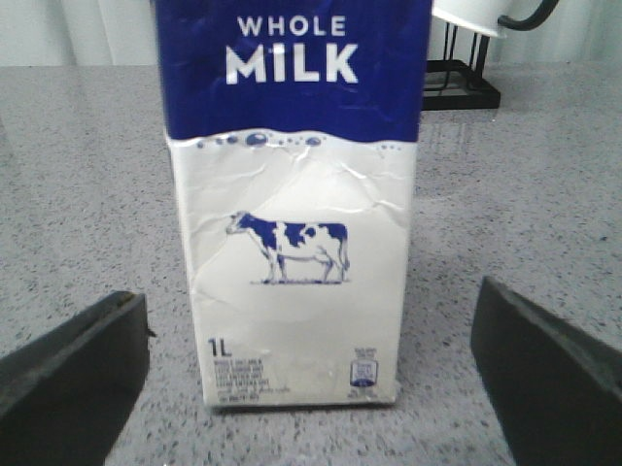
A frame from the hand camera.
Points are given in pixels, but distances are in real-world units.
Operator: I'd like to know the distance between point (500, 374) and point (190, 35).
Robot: Roughly 10.6 centimeters
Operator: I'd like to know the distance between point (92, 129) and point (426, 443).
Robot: Roughly 39.2 centimeters
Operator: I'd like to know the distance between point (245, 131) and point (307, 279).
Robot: Roughly 5.4 centimeters
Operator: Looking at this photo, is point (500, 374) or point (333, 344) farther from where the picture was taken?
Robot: Point (333, 344)
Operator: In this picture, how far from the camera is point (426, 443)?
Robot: Roughly 18.0 centimeters
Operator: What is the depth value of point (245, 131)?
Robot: Roughly 13.5 centimeters
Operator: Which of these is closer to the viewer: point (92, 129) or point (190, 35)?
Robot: Point (190, 35)
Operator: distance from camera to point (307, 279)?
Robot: Roughly 15.8 centimeters
